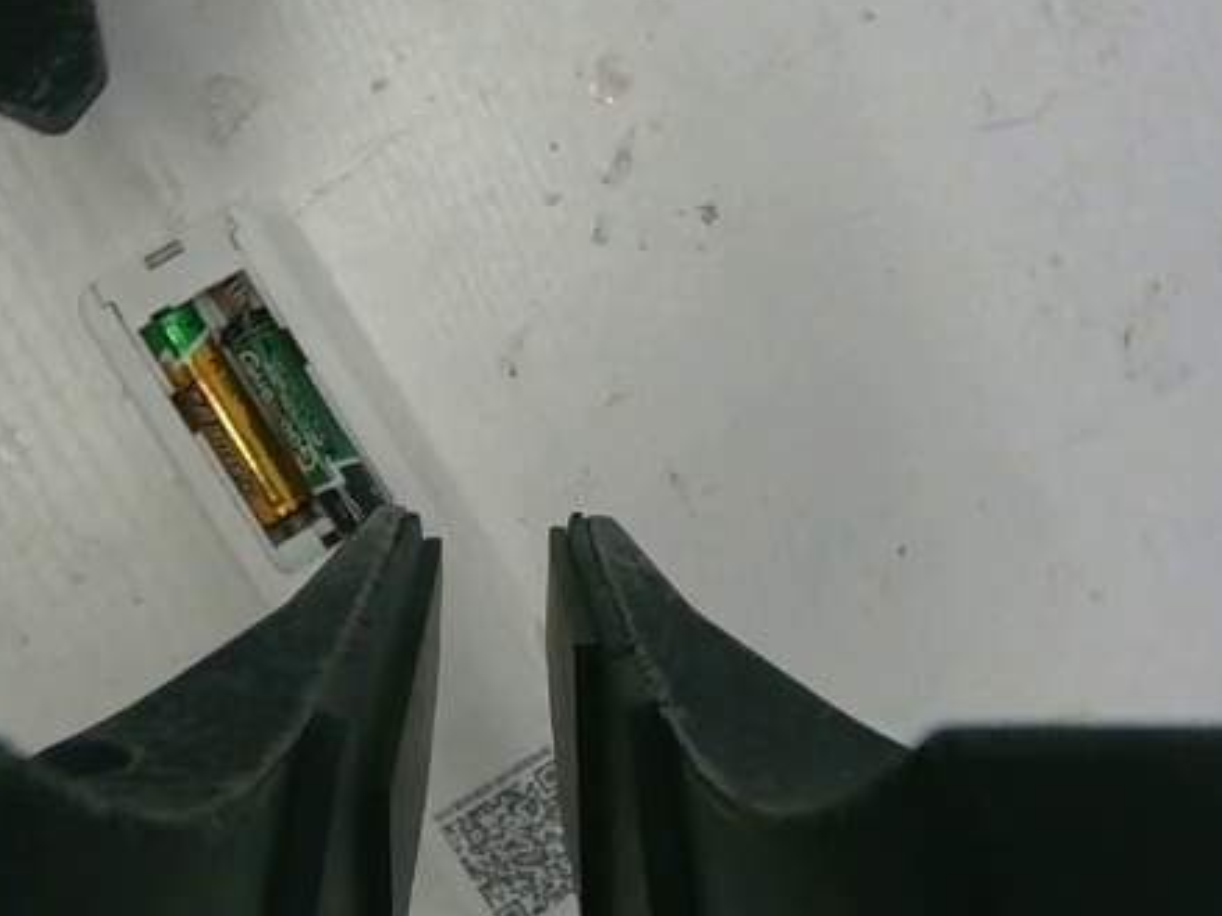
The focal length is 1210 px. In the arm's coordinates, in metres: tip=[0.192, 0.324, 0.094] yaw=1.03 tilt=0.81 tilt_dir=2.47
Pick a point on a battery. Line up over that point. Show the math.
Battery: pixel (207, 396)
Where the gripper would land: (435, 443)
Offset right in the image: about -0.041 m
Offset up in the image: about 0.012 m
Image right, in the arm's axes = (cos(yaw), sin(yaw)) = (cos(1.03), sin(1.03)) = (0.515, 0.857)
Image up, in the arm's axes = (-sin(yaw), cos(yaw)) = (-0.857, 0.515)
Move = offset right * image right + offset up * image up = -0.041 * (0.515, 0.857) + 0.012 * (-0.857, 0.515) = (-0.031, -0.029) m
Target = tip + move = (0.192, 0.324) + (-0.031, -0.029) = (0.161, 0.295) m
Distance to move = sqrt((-0.031)^2 + (-0.029)^2) = 0.042 m
Lined up before the move (within 0.02 m)? 0.042 >= 0.02, so no
